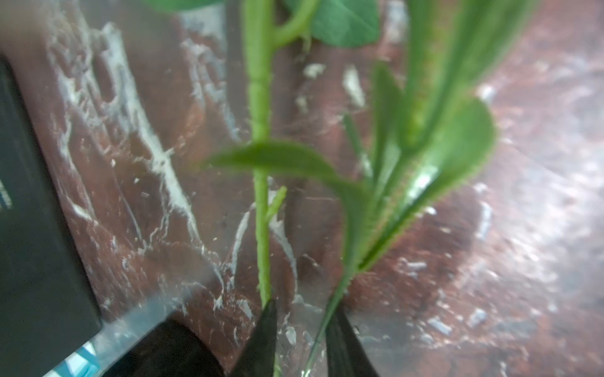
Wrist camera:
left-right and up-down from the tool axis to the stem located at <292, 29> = Left by 0.3 centimetres, then up by 10.0 centimetres
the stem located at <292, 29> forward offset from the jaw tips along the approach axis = 1.7 centimetres
